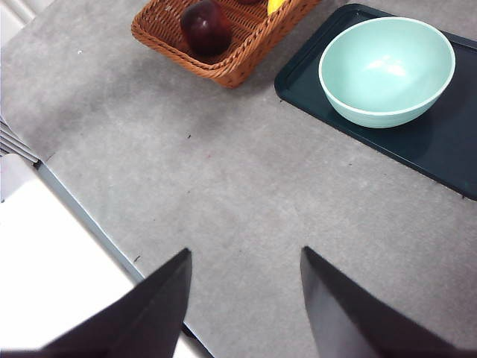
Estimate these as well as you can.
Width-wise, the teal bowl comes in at 12.1cm.
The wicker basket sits 38.3cm from the camera.
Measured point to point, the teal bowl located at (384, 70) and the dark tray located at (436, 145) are 10.3cm apart.
